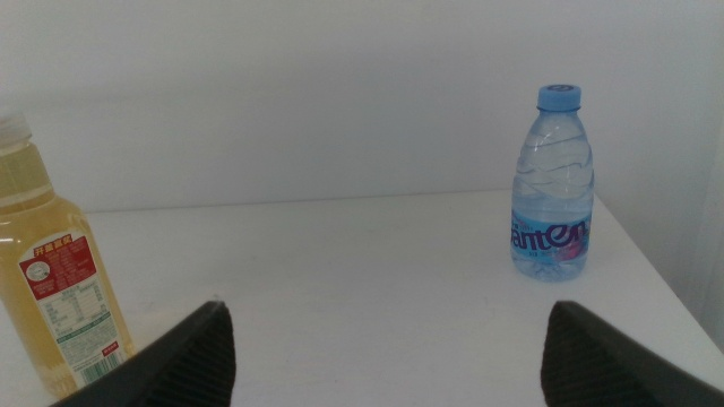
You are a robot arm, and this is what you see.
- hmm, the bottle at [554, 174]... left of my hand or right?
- Right.
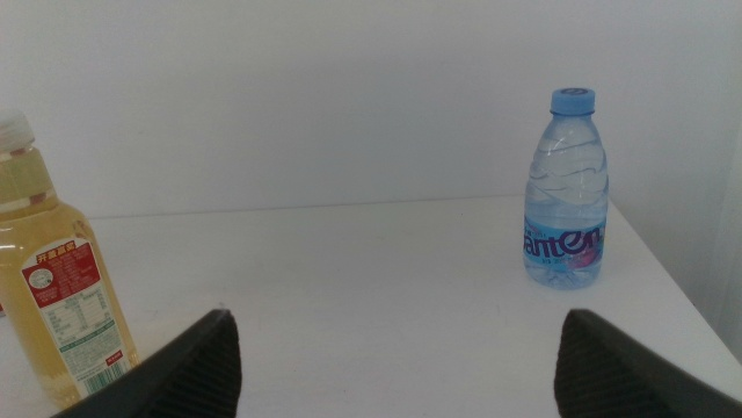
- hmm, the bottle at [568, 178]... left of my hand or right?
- Right.
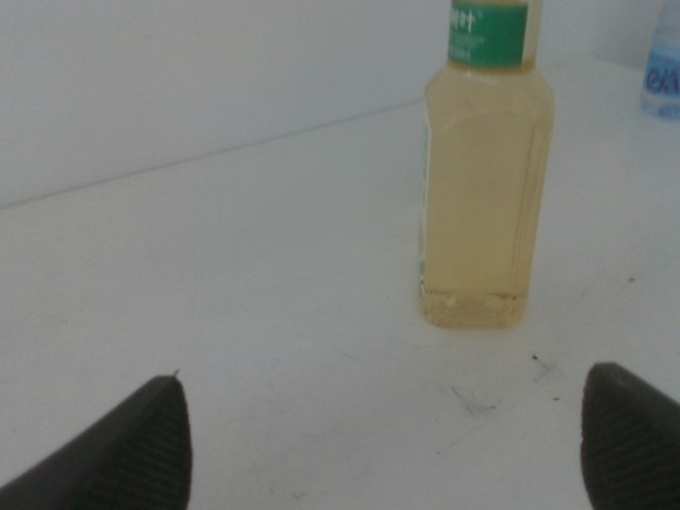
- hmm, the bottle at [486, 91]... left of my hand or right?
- Right.
